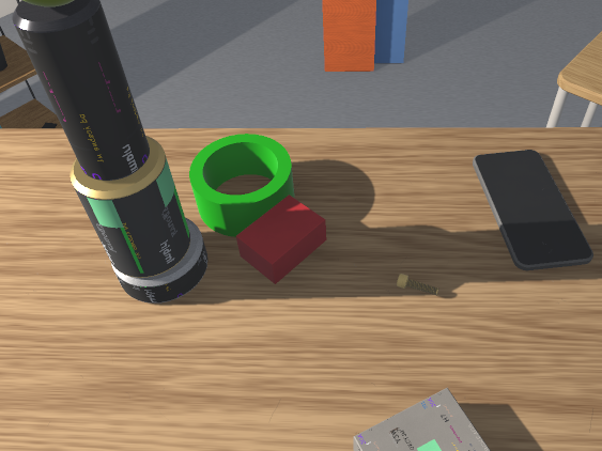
Operator: What depth does the camera see the box at (281,238) at? Use mm.
Robot: 541 mm
Operator: What's the distance from my viewpoint to the phone at (530,211)? Use mm.
Robot: 576 mm
Operator: I want to know how far the bolt at (415,284) is from the camera. Use mm.
Robot: 527 mm
Operator: Quick one: pixel (397,323) or pixel (554,87), which is farther out from the camera?
Robot: Pixel (554,87)
